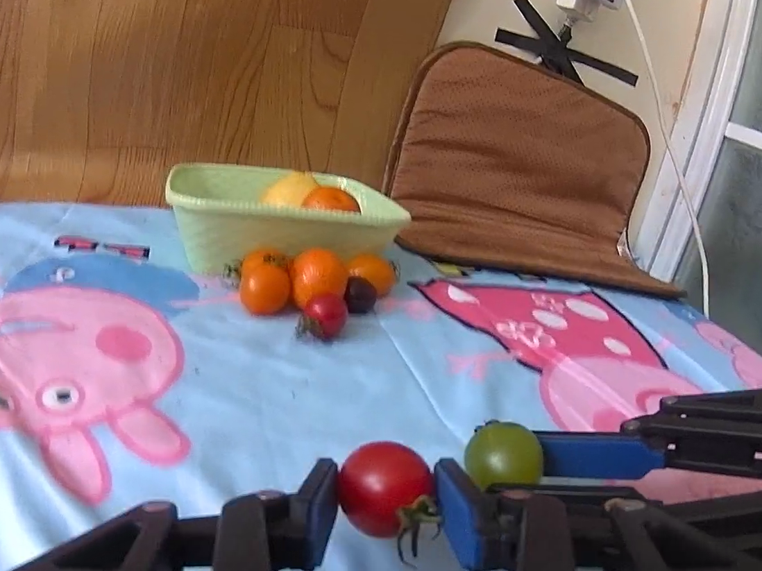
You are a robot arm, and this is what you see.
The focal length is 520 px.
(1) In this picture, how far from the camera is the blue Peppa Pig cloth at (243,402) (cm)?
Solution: Approx. 22.2 cm
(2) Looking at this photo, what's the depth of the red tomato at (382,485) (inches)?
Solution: Approx. 5.3 in
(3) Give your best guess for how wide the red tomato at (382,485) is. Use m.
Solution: Approx. 0.027 m
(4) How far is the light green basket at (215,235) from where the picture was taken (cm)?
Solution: Approx. 30.8 cm
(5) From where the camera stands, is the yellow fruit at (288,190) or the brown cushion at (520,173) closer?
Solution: The yellow fruit
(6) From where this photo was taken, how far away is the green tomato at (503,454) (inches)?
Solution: Approx. 6.9 in
